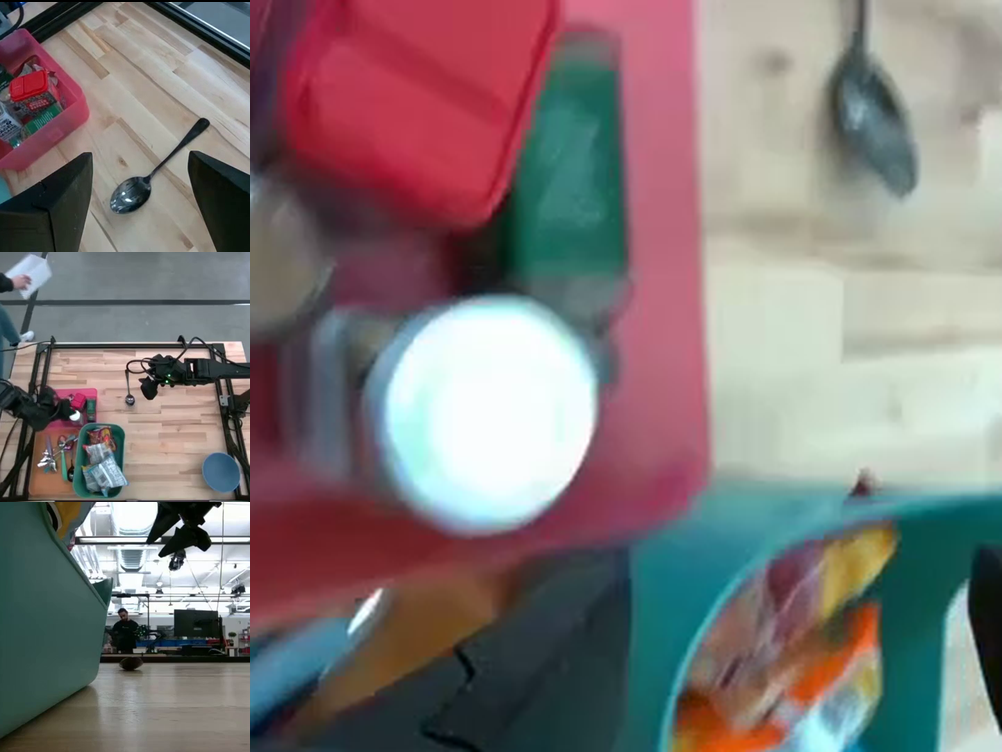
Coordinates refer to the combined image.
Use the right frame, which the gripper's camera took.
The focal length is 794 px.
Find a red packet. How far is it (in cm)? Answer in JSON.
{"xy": [409, 91], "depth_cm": 16.5}
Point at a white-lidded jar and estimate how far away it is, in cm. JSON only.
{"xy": [485, 414], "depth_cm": 15.9}
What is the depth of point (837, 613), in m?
0.275
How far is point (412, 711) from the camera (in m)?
0.062
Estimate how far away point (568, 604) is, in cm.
8.6
